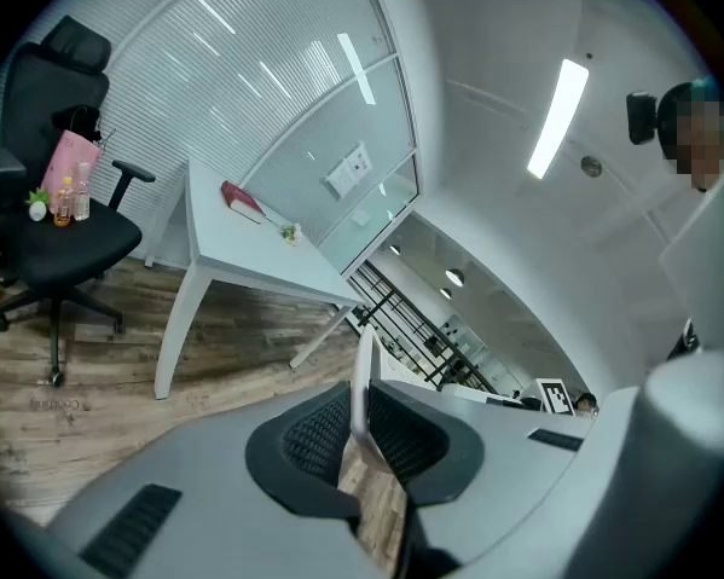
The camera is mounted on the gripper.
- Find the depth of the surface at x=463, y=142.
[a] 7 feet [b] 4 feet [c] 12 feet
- a
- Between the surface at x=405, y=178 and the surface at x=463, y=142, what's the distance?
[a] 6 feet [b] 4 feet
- b
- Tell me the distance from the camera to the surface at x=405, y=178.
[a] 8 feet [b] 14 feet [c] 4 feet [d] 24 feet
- a
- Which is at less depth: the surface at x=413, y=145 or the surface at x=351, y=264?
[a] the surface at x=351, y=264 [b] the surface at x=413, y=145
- b
